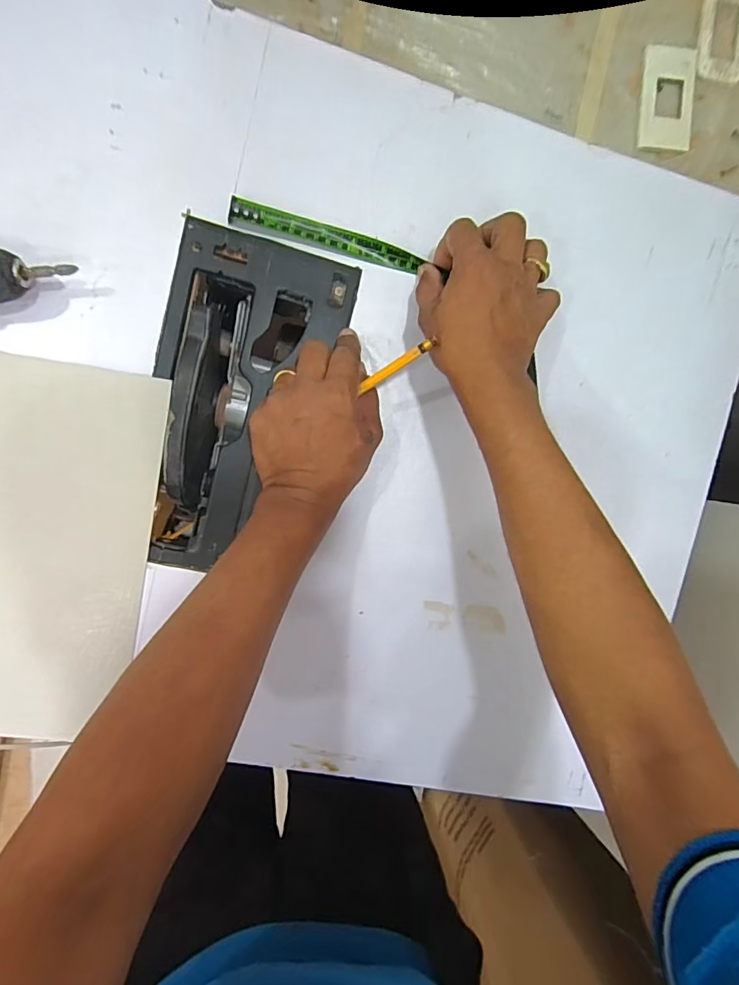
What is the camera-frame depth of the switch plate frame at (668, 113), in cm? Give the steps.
Edges: (671, 45), (660, 151)
Real span across the line of sight ≈ 13.6 cm
Apparent span = √((671 - 660)² + (151 - 45)²) = 107 px
Focal length ≈ 470 px
Depth = focal length · real span / apparent span = 470 · 13.6 / 107 = 59.7 cm
